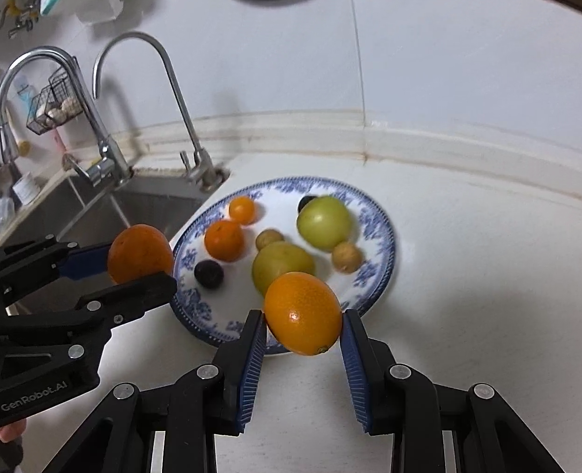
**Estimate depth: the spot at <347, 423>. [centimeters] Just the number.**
15.3

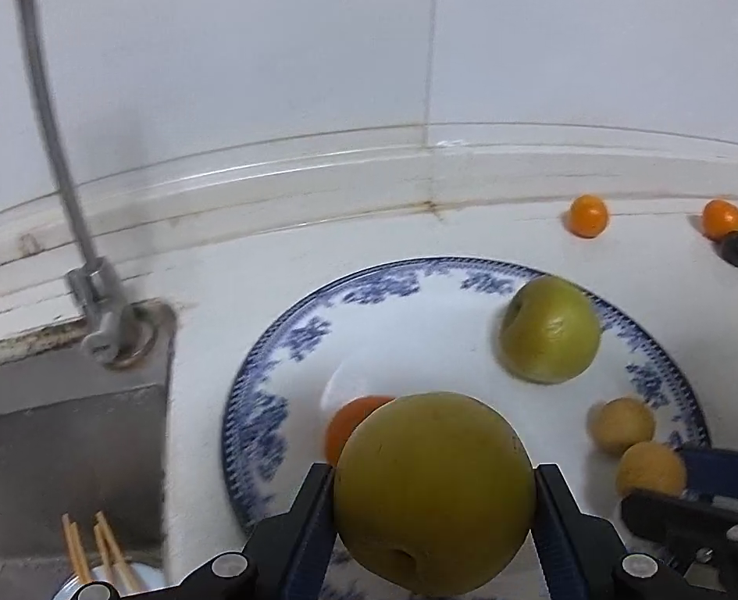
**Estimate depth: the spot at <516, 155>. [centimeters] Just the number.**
34.3

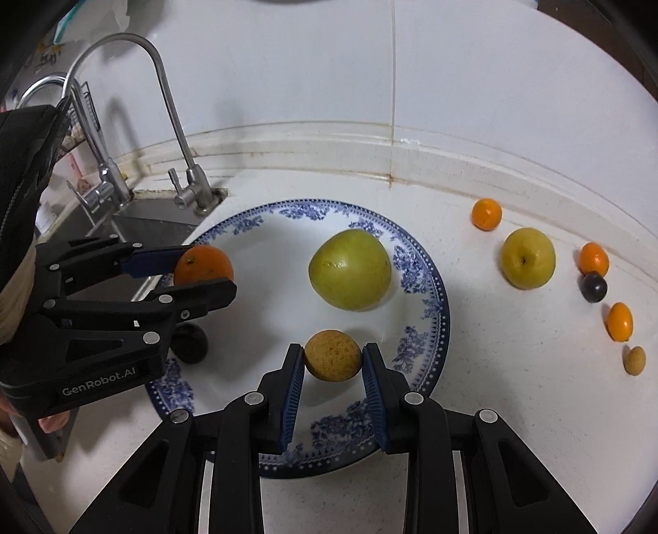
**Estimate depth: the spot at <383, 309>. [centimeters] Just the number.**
15.9

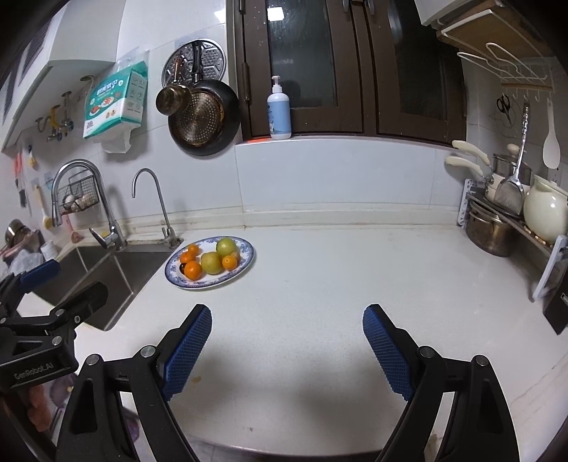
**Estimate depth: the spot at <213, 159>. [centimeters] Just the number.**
57.6

